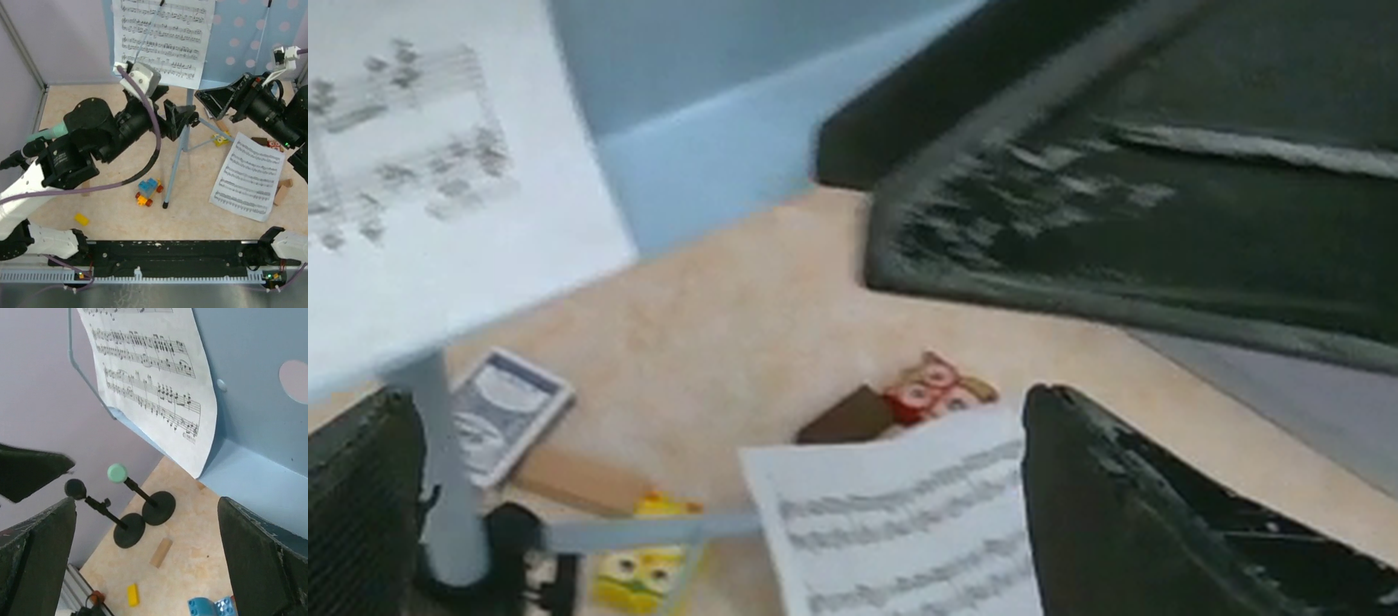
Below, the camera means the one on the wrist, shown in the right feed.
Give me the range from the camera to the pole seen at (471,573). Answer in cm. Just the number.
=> 40.5
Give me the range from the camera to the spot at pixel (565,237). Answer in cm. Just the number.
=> 23.1
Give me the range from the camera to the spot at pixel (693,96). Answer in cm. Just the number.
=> 25.0
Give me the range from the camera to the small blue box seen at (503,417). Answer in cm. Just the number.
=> 74.4
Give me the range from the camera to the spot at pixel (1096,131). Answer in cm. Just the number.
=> 15.6
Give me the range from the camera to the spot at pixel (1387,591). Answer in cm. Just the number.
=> 9.1
